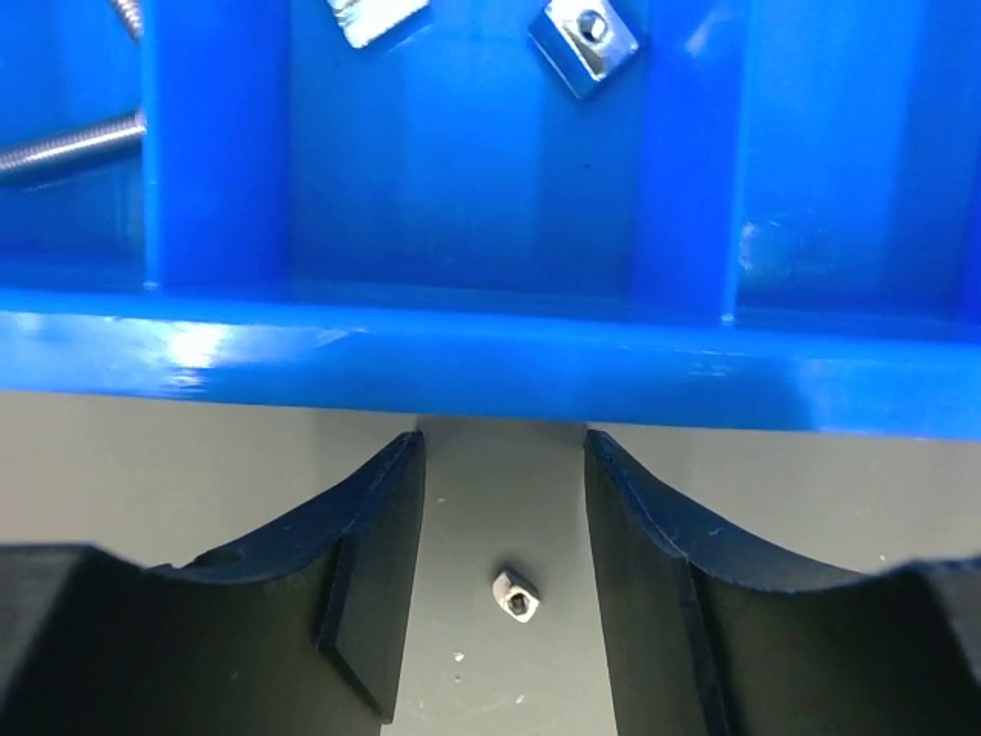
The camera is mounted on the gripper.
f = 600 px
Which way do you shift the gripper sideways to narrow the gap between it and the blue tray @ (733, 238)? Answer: Right.
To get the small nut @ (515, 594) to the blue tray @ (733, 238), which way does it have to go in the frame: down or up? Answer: Up.
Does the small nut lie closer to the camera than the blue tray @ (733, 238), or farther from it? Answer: Farther.
